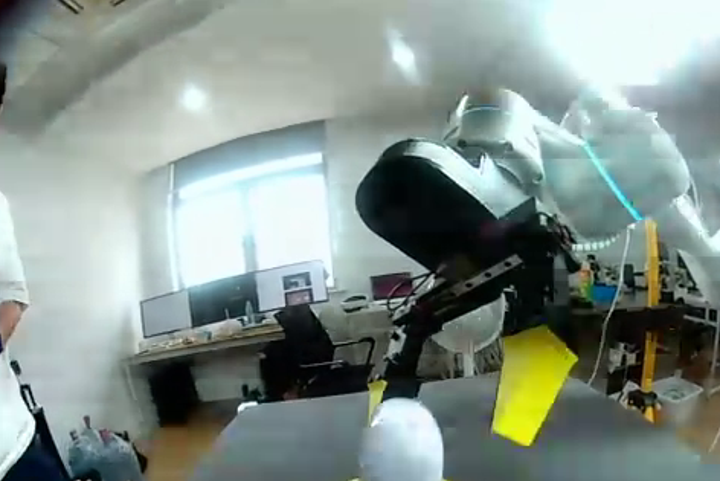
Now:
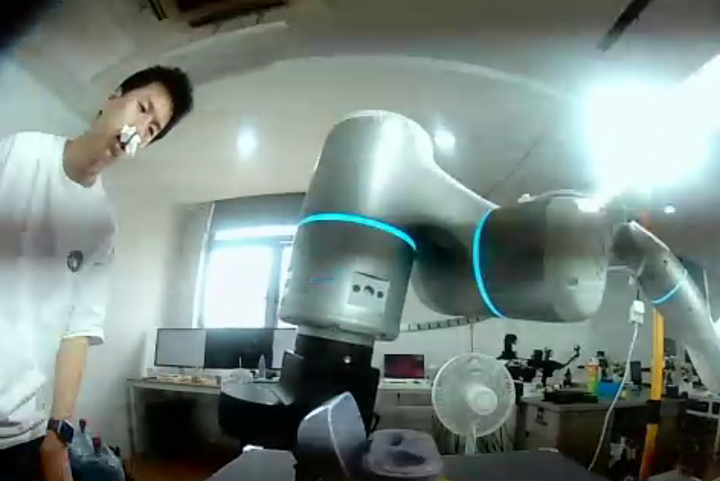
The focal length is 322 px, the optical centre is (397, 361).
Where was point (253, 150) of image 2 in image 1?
[202, 104]
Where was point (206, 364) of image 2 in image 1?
[194, 323]
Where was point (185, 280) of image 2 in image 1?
[158, 246]
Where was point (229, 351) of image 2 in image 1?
[214, 305]
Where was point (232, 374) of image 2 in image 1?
[221, 327]
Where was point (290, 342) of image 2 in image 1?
[275, 283]
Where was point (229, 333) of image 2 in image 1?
[211, 287]
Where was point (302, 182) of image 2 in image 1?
[258, 123]
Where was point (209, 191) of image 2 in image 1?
[164, 154]
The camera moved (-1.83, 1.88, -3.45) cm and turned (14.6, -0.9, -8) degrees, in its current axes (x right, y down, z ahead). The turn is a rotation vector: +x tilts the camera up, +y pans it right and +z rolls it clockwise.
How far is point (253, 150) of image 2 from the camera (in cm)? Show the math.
In image 1: (202, 104)
Lens distortion: too large to triangulate
Estimated depth: about 191.0 cm
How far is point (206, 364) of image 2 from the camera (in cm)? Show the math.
In image 1: (194, 323)
Lens distortion: too large to triangulate
Estimated depth: about 229.4 cm
